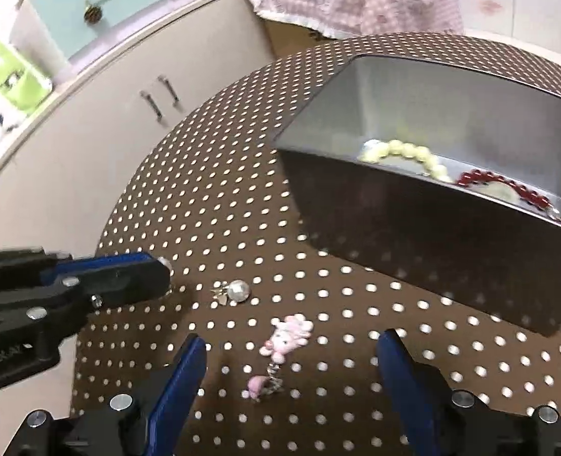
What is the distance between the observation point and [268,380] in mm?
131

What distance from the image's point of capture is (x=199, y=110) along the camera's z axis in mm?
323

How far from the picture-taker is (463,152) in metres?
0.167

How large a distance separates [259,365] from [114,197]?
0.749 meters

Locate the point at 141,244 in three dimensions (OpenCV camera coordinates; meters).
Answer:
(-0.102, 0.010, 0.214)

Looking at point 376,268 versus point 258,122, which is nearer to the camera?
point 376,268

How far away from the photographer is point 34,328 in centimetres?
7.1

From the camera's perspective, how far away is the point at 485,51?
26.8 centimetres

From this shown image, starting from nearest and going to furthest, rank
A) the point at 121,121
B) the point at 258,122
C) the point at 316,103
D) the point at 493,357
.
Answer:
the point at 493,357 → the point at 316,103 → the point at 258,122 → the point at 121,121

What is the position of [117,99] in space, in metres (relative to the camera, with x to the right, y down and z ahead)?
(-0.405, -0.332, 0.667)

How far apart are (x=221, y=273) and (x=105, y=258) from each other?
0.220 feet

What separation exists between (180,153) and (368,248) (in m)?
0.206

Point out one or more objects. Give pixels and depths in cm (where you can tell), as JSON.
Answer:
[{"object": "cream bead bracelet", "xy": [406, 152]}, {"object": "red bead bracelet", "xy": [513, 189]}, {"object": "grey metal box", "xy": [442, 224], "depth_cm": 9.9}, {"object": "pink bear earring", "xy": [287, 339], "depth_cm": 14.0}]

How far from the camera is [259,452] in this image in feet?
0.364

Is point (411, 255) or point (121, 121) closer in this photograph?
point (411, 255)

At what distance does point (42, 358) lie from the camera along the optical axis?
0.237 feet

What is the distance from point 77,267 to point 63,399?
2.678 feet

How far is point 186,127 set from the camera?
306 millimetres
